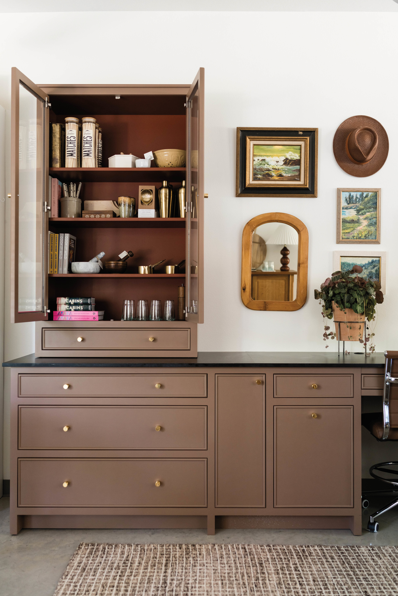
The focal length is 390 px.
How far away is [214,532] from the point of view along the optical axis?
2264 mm

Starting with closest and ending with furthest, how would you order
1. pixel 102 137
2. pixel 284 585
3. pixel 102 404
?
pixel 284 585 < pixel 102 404 < pixel 102 137

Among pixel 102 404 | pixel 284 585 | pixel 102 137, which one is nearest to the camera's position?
pixel 284 585

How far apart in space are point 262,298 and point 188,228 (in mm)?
790

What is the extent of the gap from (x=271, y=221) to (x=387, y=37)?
159 centimetres

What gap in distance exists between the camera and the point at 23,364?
2264 mm

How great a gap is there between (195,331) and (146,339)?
31cm

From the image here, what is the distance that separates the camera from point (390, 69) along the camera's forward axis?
2.82m

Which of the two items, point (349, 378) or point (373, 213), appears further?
point (373, 213)

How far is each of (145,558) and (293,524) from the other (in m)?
0.90

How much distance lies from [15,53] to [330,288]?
2.80 metres

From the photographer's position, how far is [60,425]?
2.28 meters

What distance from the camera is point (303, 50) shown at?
2805 millimetres

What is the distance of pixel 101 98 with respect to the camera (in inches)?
99.7

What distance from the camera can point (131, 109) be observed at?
8.87 ft

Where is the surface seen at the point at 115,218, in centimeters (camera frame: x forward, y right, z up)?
(249, -54, 52)

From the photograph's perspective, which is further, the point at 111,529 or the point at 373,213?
the point at 373,213

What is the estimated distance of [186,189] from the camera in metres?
2.42

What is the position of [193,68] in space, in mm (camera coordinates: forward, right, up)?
(2789, -39, 1661)

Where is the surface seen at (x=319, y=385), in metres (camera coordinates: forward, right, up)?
(2.30, 0.72, -0.52)

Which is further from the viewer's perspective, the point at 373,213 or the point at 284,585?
the point at 373,213

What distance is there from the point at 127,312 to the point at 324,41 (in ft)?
7.94

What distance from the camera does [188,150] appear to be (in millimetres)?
2436
